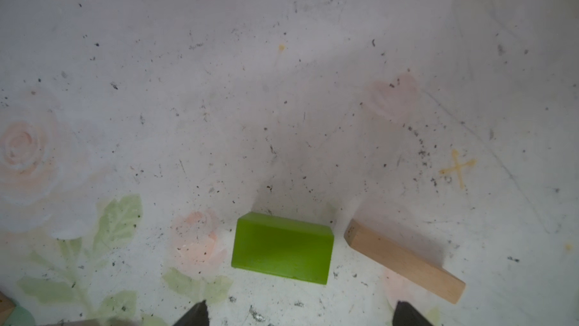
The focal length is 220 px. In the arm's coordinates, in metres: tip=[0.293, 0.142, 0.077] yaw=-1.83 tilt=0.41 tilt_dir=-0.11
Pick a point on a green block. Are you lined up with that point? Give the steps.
Green block: at (282, 248)
Where the gripper would land: (303, 273)
Offset right in the picture ~ -0.012 m
Offset up in the picture ~ 0.015 m
Picture right, in the arm's axes = (cos(yaw), sin(yaw)) = (cos(-1.83), sin(-1.83)) = (-0.256, -0.967)
Picture up, in the arm's axes = (-sin(yaw), cos(yaw)) = (0.967, -0.256)
Move = offset right * picture right + offset up * picture up = -0.012 * (-0.256, -0.967) + 0.015 * (0.967, -0.256) = (0.018, 0.008) m
New position = tip + move = (0.293, 0.142) + (0.018, 0.008) = (0.311, 0.150) m
Distance to move = sqrt(0.018**2 + 0.008**2) = 0.01970 m
Lined up (within 0.02 m)? 0.01970 < 0.02, so yes
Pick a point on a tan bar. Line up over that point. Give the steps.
Tan bar: at (404, 261)
Where the gripper would land: (303, 273)
Offset right in the picture ~ 0.063 m
Offset up in the picture ~ 0.007 m
Picture right, in the arm's axes = (cos(yaw), sin(yaw)) = (cos(-1.83), sin(-1.83)) = (-0.256, -0.967)
Picture up, in the arm's axes = (-sin(yaw), cos(yaw)) = (0.967, -0.256)
Move = offset right * picture right + offset up * picture up = 0.063 * (-0.256, -0.967) + 0.007 * (0.967, -0.256) = (-0.009, -0.063) m
New position = tip + move = (0.293, 0.142) + (-0.009, -0.063) = (0.284, 0.079) m
Distance to move = sqrt((-0.009)**2 + (-0.063)**2) = 0.064 m
Lined up before the move (within 0.02 m)? 0.064 >= 0.02, so no
